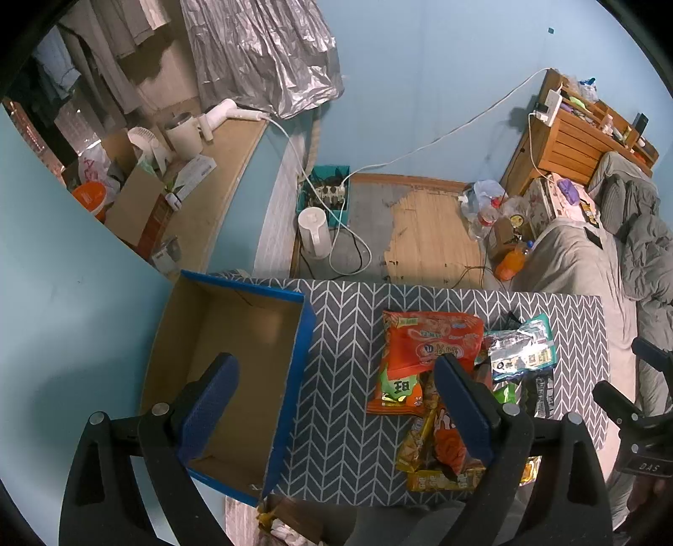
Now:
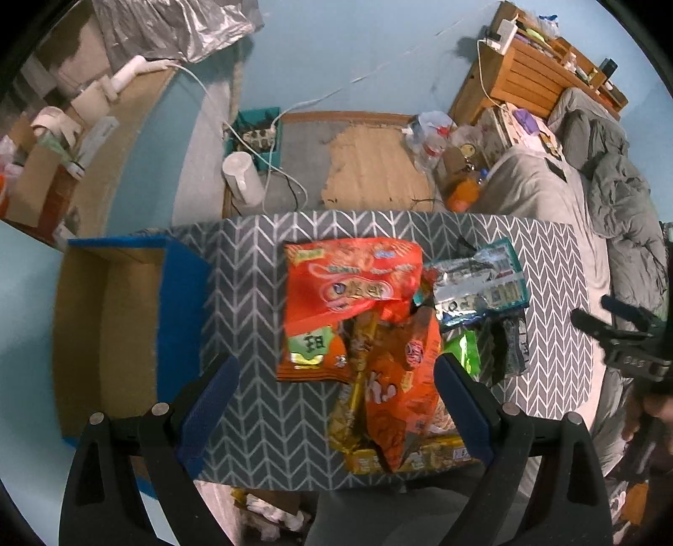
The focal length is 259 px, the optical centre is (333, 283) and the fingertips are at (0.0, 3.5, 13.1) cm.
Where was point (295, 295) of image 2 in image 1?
[396, 350]
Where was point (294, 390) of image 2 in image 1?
[376, 422]
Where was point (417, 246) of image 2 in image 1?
[480, 320]
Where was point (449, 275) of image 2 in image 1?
[500, 342]
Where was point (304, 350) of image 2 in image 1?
[392, 391]
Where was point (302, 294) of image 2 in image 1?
[401, 350]
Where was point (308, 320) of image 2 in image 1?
[403, 369]
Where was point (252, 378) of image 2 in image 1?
[344, 411]
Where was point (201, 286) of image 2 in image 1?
[310, 334]
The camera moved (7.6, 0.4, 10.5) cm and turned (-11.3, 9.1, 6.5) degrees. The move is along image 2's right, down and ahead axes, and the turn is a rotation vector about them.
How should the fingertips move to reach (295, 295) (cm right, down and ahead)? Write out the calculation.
Match in image 1: (396, 350)
Lens distortion: too large to triangulate
Depth ≈ 26.2 cm
Right of the camera = (x - centre x) × depth / focal length = (295 - 333) × 26.2 / 259 = -3.8 cm
Down from the camera = (y - centre y) × depth / focal length = (295 - 283) × 26.2 / 259 = 1.2 cm
From the fingertips = (right, down, depth) - fingertips = (-3.8, 1.2, 26.2) - (0.0, 3.5, 13.1) = (-3.8, -2.3, 13.1) cm
Between the fingers? no
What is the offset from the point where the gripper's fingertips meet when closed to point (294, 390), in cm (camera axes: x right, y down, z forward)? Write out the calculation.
Match in image 1: (376, 422)
Lens distortion: too large to triangulate
Depth ≈ 30.6 cm
Right of the camera ≈ -5.0 cm
Down from the camera ≈ 13.5 cm
From the fingertips = (right, down, depth) - fingertips = (-5.0, 13.5, 30.6) - (0.0, 3.5, 13.1) = (-5.0, 10.0, 17.5) cm
Between the fingers? no
